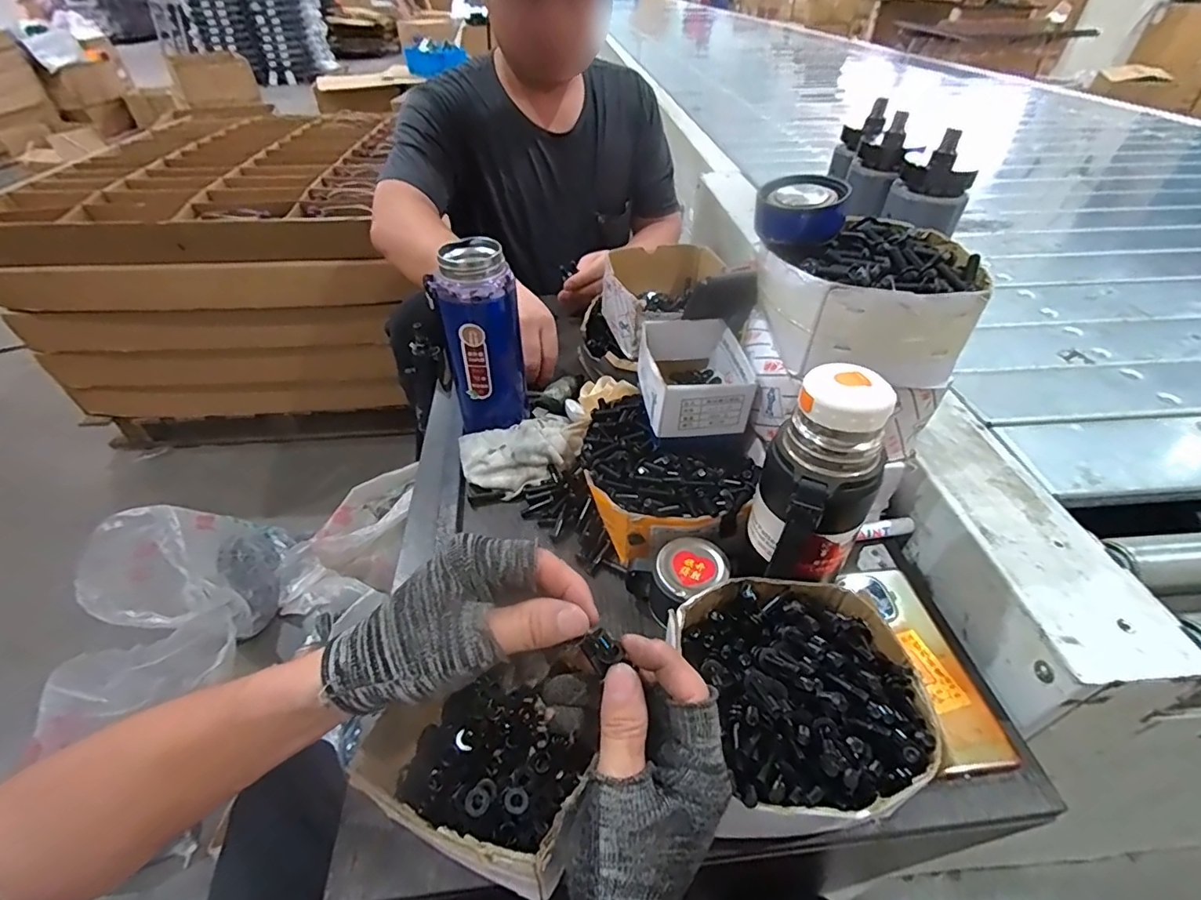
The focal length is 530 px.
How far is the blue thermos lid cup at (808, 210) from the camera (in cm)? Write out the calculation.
Edge pixels: (754, 210), (844, 210)
Actual size ≈ 7.3 cm
Size in pixels = 844 - 754 = 90 px
Depth = focal length × actual size / size in pixels = 530 × 7.3 / 90 = 43.0 cm
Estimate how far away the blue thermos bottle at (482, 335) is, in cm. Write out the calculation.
Edge pixels: (457, 240), (507, 428)
Actual size ≈ 20.7 cm
Size in pixels = √((507 - 457)² + (428 - 240)²) = 195 px
Depth = focal length × actual size / size in pixels = 530 × 20.7 / 195 = 56.3 cm
